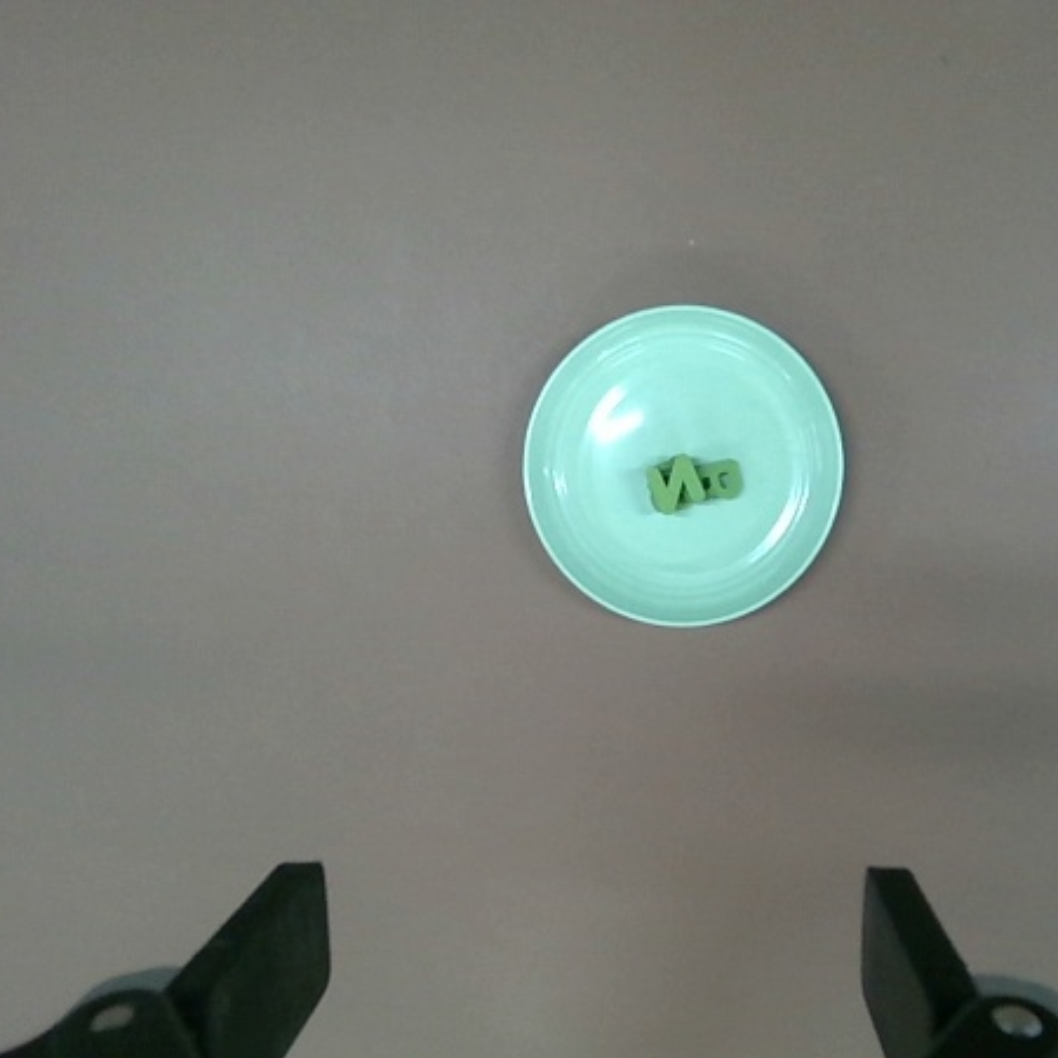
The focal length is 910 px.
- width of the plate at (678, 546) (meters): 0.199
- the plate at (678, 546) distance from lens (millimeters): 600
